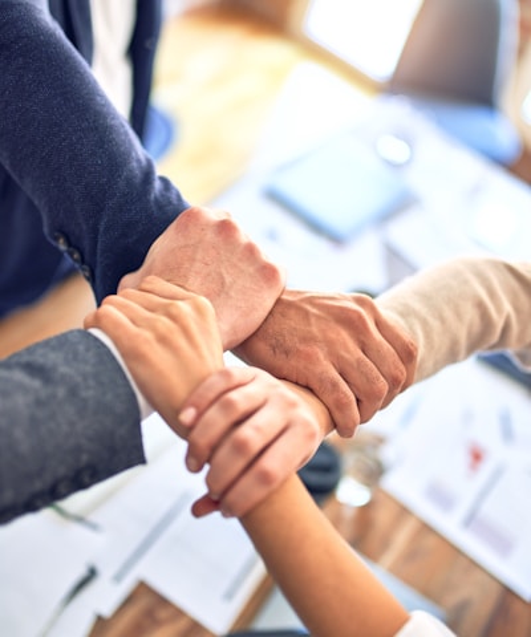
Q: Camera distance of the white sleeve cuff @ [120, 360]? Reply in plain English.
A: The distance between the lens and the white sleeve cuff @ [120, 360] is 60.3 cm.
